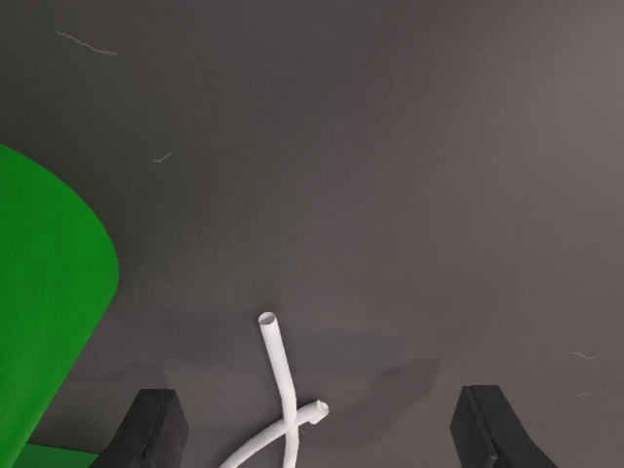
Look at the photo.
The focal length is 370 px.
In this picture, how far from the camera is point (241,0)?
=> 7.3 centimeters, roughly.
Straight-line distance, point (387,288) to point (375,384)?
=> Approximately 5.3 centimeters.
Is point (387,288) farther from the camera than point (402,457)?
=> No.
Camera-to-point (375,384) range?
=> The depth is 14.9 centimeters.
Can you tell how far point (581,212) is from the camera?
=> Depth: 10.2 centimeters.
